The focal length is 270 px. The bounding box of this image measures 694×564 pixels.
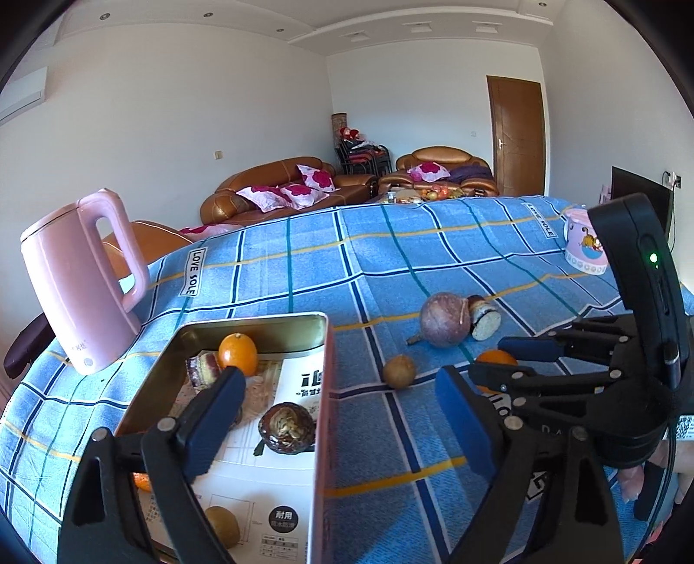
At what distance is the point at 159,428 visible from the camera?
61mm

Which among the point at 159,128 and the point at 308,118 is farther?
the point at 308,118

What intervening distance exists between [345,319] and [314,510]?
201 mm

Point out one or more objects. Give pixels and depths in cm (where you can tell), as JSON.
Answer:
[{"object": "pink tin box", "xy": [323, 434], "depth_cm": 12.6}, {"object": "pink cartoon cup", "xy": [586, 243]}, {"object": "small brown fruit", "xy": [224, 527]}, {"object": "pink kettle", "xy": [83, 286]}, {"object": "large purple fruit", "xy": [445, 319], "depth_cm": 19.8}]

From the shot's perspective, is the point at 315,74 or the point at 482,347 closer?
the point at 482,347

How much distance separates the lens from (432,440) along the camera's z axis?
0.148 metres

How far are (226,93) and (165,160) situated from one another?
1.085 meters

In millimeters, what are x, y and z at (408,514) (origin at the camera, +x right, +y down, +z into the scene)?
(39, 123, 109)

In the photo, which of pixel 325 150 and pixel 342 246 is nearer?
pixel 342 246

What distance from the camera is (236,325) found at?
0.224 meters

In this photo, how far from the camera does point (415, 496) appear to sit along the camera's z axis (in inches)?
4.65

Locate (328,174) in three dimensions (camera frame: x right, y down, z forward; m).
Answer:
(-0.131, -1.549, 3.117)

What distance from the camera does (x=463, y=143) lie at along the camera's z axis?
10.507 feet

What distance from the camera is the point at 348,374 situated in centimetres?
21.3

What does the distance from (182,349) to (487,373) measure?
260 mm

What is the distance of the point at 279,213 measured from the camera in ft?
6.600

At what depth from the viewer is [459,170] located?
2898 mm

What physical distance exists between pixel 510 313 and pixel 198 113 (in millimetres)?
2892
